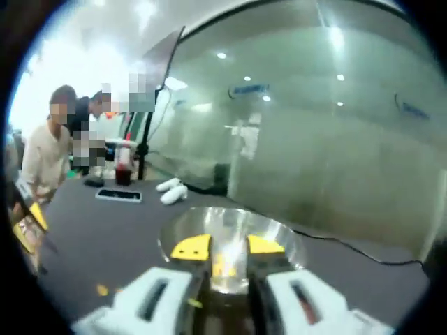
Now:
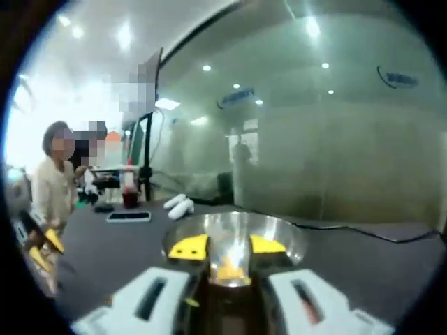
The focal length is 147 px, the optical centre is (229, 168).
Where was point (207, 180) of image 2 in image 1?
[202, 167]
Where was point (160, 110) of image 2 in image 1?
[168, 89]
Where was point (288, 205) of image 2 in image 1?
[281, 207]
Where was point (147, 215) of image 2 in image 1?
[138, 195]
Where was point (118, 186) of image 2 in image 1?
[111, 160]
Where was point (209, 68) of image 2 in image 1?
[224, 56]
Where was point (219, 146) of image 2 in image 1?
[219, 135]
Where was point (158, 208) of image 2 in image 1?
[150, 189]
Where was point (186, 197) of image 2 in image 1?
[180, 182]
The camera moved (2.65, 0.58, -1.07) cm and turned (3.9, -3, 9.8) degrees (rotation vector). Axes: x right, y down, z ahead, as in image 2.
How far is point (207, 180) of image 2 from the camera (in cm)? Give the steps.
Same point in image 1: (202, 167)
Lens distortion: small
Corrected for the turn = (202, 167) rotated by (-3.9, 3, -9.8) degrees = (211, 181)
Shift in x = 211 − 207 = 4 px, too small to triangulate
Depth by eye ≈ 85.7 cm
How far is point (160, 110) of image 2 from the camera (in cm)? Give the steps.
Same point in image 1: (168, 89)
Lens distortion: too large to triangulate
Depth by eye ≈ 128.7 cm
